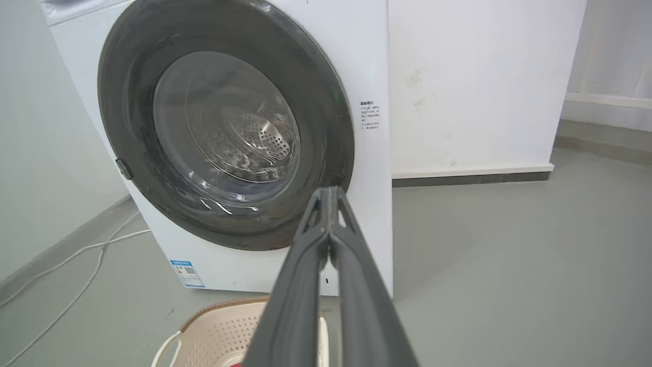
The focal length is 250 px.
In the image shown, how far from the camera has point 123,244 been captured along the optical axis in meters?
1.052

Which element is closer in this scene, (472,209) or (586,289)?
(586,289)

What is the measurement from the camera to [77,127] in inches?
41.63

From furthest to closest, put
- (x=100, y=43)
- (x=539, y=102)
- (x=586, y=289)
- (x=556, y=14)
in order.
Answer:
(x=539, y=102) > (x=556, y=14) > (x=586, y=289) > (x=100, y=43)

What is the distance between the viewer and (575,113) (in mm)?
1189

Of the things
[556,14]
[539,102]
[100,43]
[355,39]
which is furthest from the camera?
[539,102]

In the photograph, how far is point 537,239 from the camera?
0.745 meters

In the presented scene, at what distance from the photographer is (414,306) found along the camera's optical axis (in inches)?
24.71

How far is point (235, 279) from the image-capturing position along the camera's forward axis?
0.684m

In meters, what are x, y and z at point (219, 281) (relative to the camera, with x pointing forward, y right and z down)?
(0.700, -0.288, 0.283)

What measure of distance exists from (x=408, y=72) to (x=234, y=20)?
0.715m

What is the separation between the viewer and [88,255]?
40.39 inches

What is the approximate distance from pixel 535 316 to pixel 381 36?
0.686 m

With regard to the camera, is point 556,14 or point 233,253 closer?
point 233,253

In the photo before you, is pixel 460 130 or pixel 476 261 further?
pixel 460 130

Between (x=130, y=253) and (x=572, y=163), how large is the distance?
1.916 m

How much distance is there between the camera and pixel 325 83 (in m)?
0.353

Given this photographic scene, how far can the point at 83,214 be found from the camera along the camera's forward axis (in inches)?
42.80

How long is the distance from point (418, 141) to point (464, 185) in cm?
28.4

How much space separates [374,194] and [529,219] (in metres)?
0.692

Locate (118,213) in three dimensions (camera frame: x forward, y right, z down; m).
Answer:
(1.239, -1.018, 0.171)

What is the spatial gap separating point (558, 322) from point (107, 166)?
173.8cm

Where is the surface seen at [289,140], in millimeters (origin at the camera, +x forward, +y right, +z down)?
(511, -69, -79)
